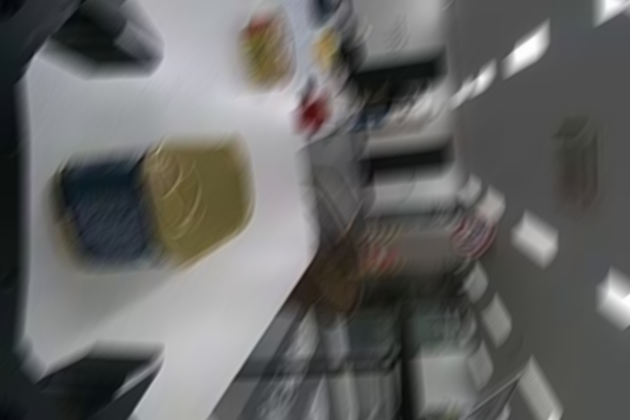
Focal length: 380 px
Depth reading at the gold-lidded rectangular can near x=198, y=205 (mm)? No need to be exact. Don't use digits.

one hundred ninety-three millimetres

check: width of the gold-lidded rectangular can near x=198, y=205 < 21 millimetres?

no

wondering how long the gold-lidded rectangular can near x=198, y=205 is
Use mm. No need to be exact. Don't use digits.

one hundred nine millimetres

